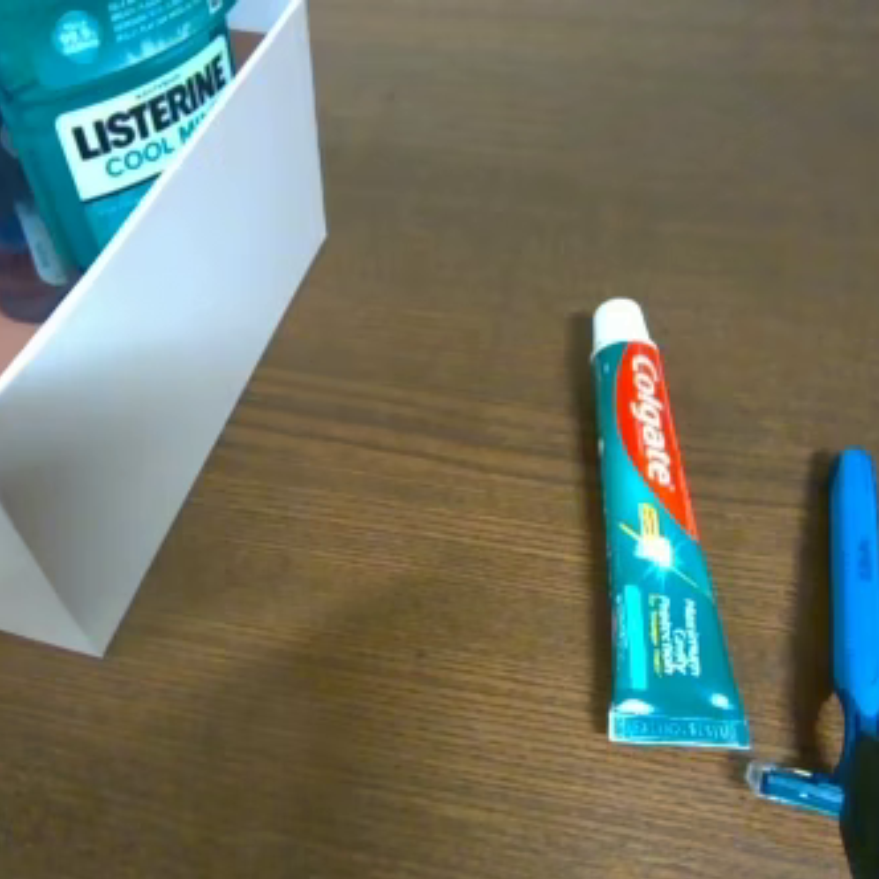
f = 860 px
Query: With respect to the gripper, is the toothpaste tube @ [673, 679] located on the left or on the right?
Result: It's right for the toothpaste tube @ [673, 679].
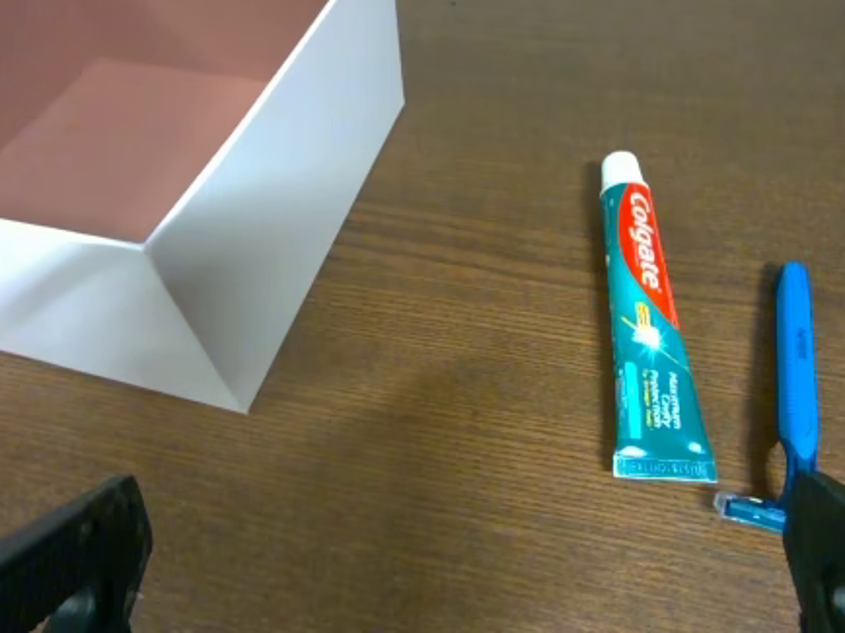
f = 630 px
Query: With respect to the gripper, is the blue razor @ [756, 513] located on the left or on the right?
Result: It's right for the blue razor @ [756, 513].
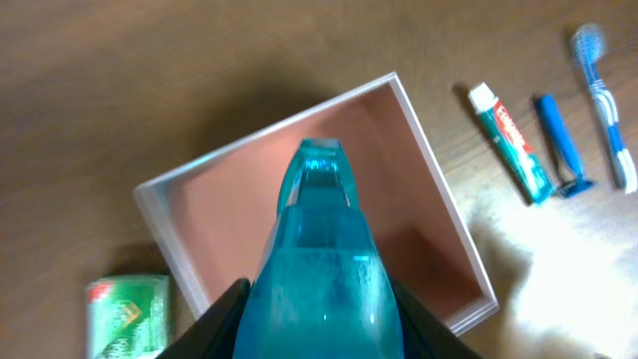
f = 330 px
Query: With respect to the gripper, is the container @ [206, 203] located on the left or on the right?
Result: It's left for the container @ [206, 203].
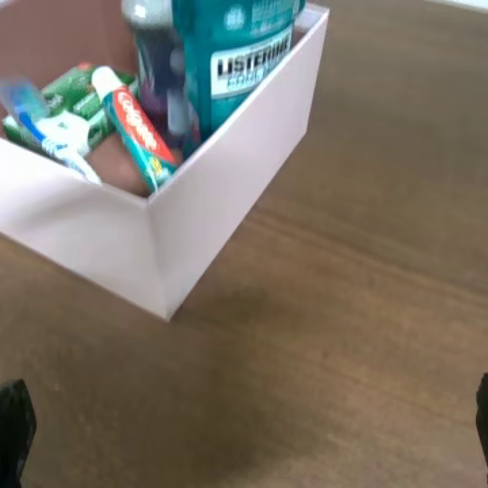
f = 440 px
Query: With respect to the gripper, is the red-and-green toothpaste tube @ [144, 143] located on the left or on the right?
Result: It's left for the red-and-green toothpaste tube @ [144, 143].
